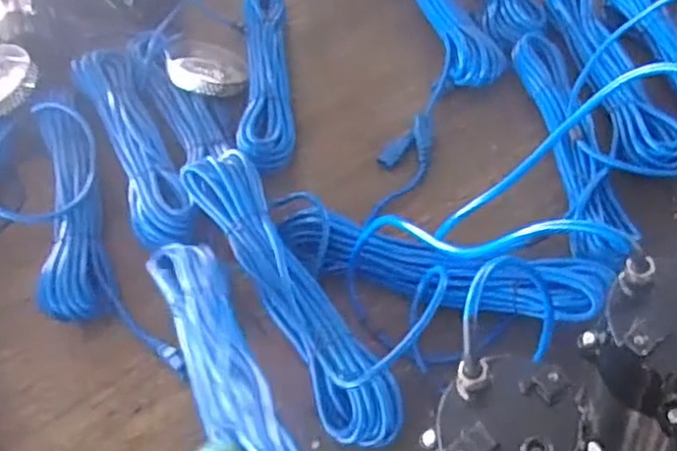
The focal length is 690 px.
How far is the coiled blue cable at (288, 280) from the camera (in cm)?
69.5
